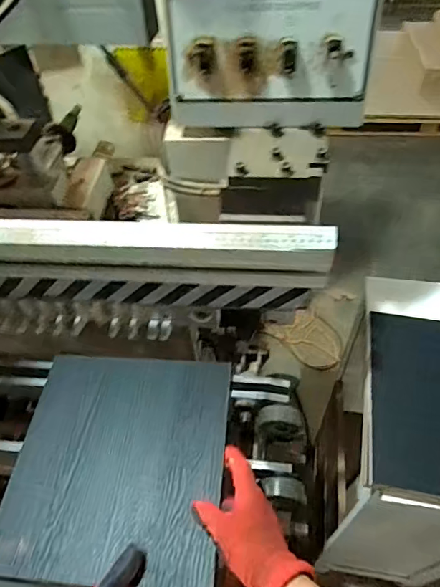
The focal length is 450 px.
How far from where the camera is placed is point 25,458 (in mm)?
583

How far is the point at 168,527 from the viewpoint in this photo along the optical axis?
1.733 feet

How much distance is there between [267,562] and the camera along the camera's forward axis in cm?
44.3

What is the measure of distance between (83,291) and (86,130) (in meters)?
1.313

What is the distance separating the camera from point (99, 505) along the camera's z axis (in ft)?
1.795

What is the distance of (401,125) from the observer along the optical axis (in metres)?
2.460

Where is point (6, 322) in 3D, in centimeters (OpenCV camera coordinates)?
(-35.7, 4.9, 74.7)

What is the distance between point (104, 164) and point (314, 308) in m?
1.109

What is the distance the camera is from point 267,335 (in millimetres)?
1726

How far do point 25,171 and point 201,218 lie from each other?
41.1 centimetres

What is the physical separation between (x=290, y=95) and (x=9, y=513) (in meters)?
0.599

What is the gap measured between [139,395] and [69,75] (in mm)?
1458

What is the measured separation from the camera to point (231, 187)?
19.69 inches

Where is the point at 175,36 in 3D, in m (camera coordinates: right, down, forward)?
(-0.049, -0.285, 0.485)

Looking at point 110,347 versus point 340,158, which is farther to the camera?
point 340,158

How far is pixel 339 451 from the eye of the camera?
39.46 inches

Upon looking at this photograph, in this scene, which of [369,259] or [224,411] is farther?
[369,259]

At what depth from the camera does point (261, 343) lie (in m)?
1.730

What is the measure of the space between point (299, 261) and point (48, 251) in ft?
1.022

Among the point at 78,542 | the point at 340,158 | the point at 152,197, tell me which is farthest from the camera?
the point at 340,158

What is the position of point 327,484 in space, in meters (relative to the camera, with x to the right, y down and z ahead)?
(0.265, 0.469, 1.112)

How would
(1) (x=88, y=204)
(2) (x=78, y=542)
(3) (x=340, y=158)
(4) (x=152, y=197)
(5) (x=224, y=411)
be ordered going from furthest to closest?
(3) (x=340, y=158) → (4) (x=152, y=197) → (1) (x=88, y=204) → (5) (x=224, y=411) → (2) (x=78, y=542)

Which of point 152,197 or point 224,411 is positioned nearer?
point 224,411
